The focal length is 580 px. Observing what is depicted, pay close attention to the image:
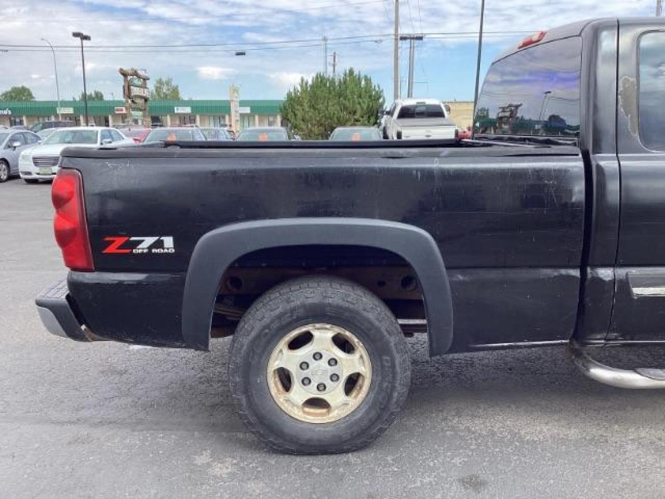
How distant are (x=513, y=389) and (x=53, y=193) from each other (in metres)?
2.93

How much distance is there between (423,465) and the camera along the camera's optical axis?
290cm

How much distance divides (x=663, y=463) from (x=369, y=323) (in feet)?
5.28

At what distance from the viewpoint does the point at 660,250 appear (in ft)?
9.08

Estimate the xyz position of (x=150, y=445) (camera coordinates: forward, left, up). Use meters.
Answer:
(3.11, 0.97, -1.05)

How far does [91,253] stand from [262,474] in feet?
4.43

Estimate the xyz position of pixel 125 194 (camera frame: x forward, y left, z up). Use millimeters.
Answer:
(2676, 955, 253)

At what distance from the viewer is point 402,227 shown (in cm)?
269

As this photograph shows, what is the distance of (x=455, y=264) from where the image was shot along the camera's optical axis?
2777mm

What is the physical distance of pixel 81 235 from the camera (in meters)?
2.71

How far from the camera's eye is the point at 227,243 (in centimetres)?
268

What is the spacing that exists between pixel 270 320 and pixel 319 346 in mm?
283

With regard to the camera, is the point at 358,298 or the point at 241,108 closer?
the point at 358,298

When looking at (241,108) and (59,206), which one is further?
(241,108)

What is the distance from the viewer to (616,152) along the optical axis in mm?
2756

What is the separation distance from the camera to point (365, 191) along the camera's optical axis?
270 centimetres

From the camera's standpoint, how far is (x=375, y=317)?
2.81m

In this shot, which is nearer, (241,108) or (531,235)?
(531,235)

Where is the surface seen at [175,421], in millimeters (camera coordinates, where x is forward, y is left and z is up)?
(3377, 914, -1003)

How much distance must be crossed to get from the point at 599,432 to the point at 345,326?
1.58 meters

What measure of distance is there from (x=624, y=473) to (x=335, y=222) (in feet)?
6.02
